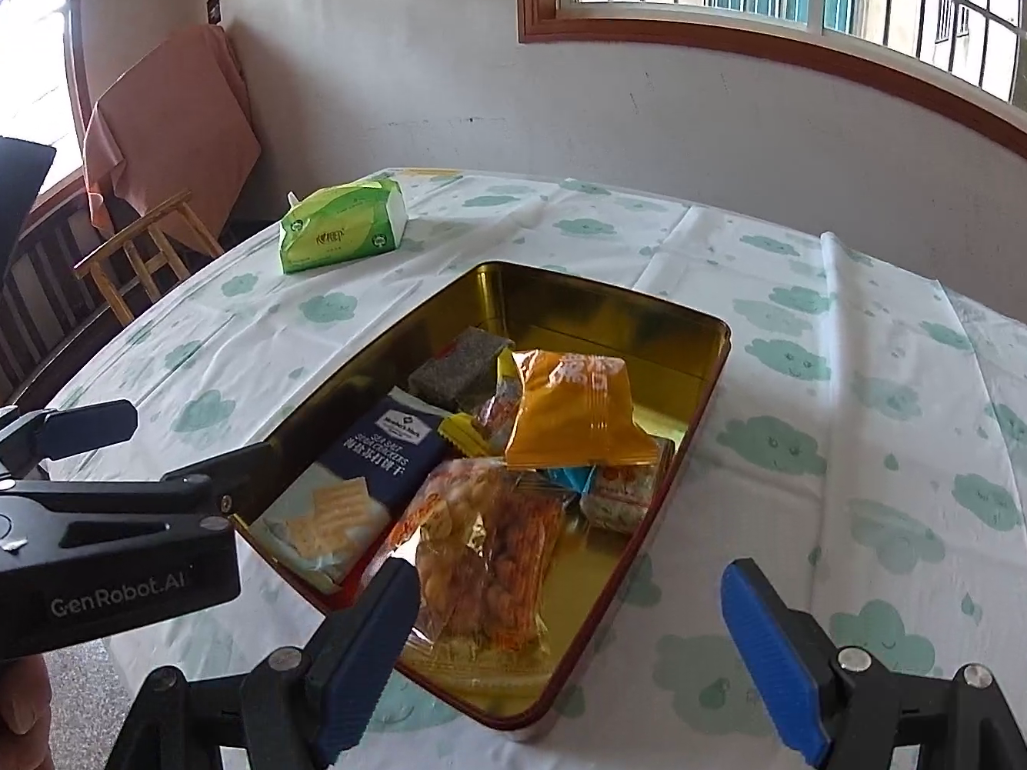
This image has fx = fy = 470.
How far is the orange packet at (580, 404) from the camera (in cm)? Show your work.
Physical span ≈ 5.0 cm
Opposite edges: (580, 354), (580, 465)
Span in the image = 465 − 354 = 111 px
Distance from the camera = focal length × physical span / span in the image = 470 × 5.0 / 111 = 21.2 cm
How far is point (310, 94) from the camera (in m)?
1.341
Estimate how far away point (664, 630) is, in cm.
18.8
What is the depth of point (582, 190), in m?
0.545
